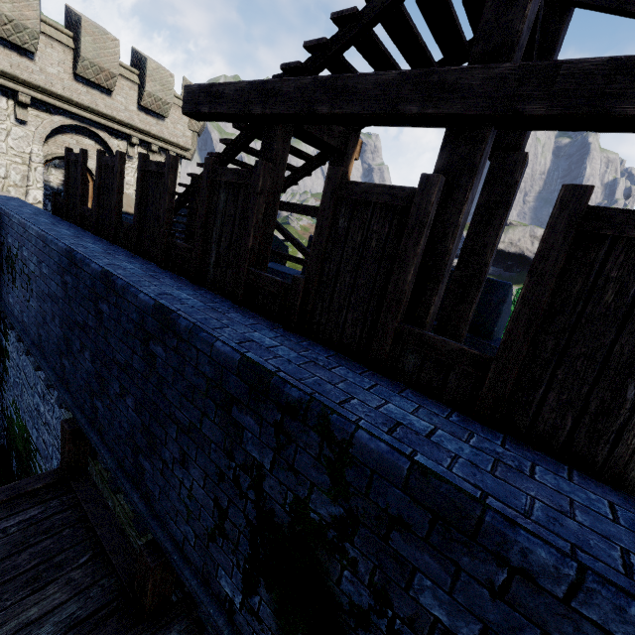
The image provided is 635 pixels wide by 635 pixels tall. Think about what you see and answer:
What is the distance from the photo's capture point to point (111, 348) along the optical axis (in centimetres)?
421

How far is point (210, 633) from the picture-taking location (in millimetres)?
3410

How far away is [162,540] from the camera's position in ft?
11.6

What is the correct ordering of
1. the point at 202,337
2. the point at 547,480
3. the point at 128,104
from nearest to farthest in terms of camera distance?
the point at 547,480 → the point at 202,337 → the point at 128,104

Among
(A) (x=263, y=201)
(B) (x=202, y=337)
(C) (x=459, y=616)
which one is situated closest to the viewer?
(C) (x=459, y=616)

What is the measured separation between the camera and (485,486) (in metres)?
1.69

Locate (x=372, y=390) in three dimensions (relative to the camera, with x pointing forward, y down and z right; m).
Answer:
(2.51, 0.58, 0.44)

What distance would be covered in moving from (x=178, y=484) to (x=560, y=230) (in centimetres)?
403

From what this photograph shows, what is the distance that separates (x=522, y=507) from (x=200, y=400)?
8.35 feet

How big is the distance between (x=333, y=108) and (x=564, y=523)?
12.4 feet

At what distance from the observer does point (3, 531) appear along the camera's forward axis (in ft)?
15.2

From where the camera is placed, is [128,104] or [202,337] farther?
[128,104]

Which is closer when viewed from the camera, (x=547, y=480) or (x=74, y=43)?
(x=547, y=480)

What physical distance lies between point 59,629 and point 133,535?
5.54 feet

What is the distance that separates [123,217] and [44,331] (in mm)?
8269

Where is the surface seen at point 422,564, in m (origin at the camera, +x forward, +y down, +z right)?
(1.75, 1.36, 0.58)

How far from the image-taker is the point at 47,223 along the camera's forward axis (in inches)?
268

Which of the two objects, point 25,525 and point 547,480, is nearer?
point 547,480

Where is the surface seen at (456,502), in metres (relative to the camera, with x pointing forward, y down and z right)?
(1.61, 0.94, 0.71)

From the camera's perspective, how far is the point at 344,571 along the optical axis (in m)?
2.07

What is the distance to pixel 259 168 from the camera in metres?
3.58

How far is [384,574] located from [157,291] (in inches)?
139

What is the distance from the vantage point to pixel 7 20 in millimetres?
9867
